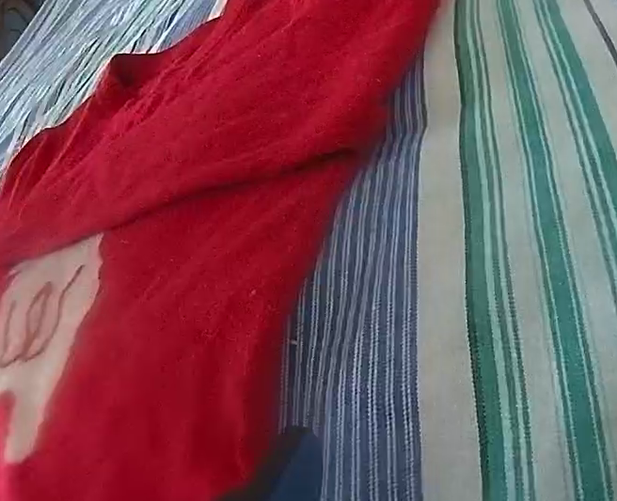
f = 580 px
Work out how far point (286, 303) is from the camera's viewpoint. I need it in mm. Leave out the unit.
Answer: 180
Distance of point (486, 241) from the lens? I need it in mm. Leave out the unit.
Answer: 161
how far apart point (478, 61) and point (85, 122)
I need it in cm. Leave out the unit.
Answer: 31.5
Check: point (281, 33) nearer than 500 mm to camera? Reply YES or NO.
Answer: YES.
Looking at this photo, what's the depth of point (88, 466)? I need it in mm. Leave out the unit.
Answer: 178
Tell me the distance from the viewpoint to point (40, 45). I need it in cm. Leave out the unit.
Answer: 111.8
